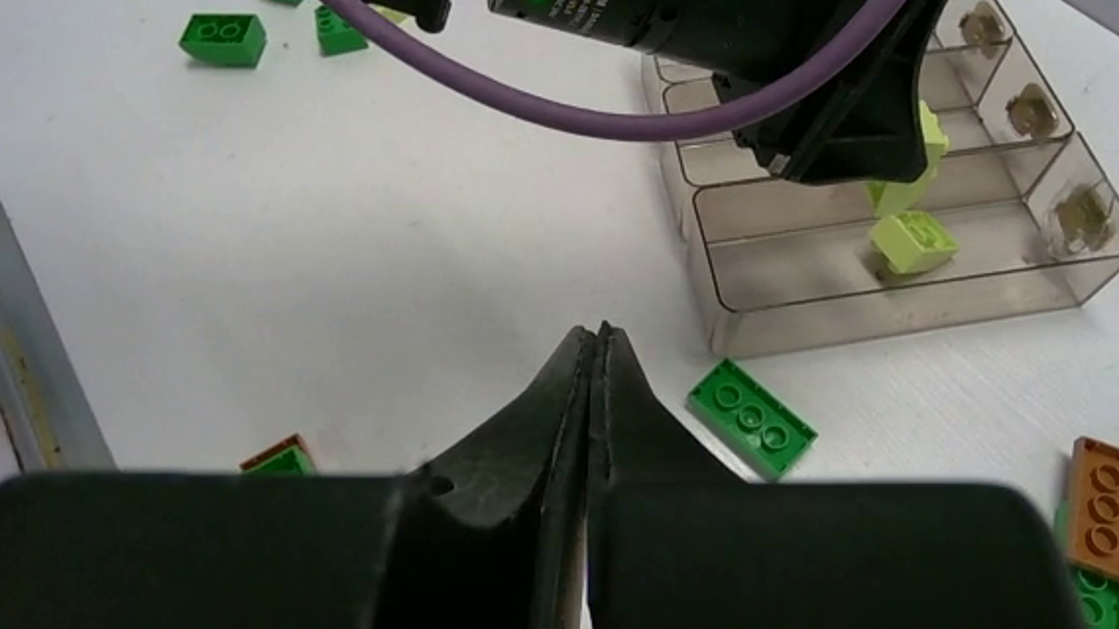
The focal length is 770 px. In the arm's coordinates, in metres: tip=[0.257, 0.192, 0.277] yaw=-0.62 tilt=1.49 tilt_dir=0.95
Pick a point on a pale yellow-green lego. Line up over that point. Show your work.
Pale yellow-green lego: at (915, 244)
Spot straight below the gripper: (613, 606)
Gap right in the image ≈ 0.167 m
Gap up in the image ≈ 0.179 m
Image right, in the arm's axes = (cos(yaw), sin(yaw)) = (cos(-0.62), sin(-0.62)) = (0.814, -0.581)
Image up, in the arm's axes = (-sin(yaw), cos(yaw)) = (0.581, 0.814)
Move = gap right × image right + gap up × image up = 0.167 × (0.814, -0.581) + 0.179 × (0.581, 0.814) = (0.240, 0.049) m
Goal = tip + move = (0.257, 0.192) + (0.240, 0.049) = (0.497, 0.241) m
Length of the move = √(0.240² + 0.049²) = 0.245 m
Lined up to begin with (within 0.02 m)? 0.245 ≥ 0.02, so no
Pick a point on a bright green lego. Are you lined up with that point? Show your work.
Bright green lego: at (740, 411)
Spot straight below the gripper: (613, 606)
Gap right in the image ≈ 0.066 m
Gap up in the image ≈ 0.093 m
Image right, in the arm's axes = (cos(yaw), sin(yaw)) = (cos(-0.62), sin(-0.62)) = (0.814, -0.581)
Image up, in the arm's axes = (-sin(yaw), cos(yaw)) = (0.581, 0.814)
Move = gap right × image right + gap up × image up = 0.066 × (0.814, -0.581) + 0.093 × (0.581, 0.814) = (0.108, 0.037) m
Goal = tip + move = (0.257, 0.192) + (0.108, 0.037) = (0.365, 0.229) m
Length of the move = √(0.108² + 0.037²) = 0.114 m
Lined up (within 0.02 m)? 0.114 ≥ 0.02, so no
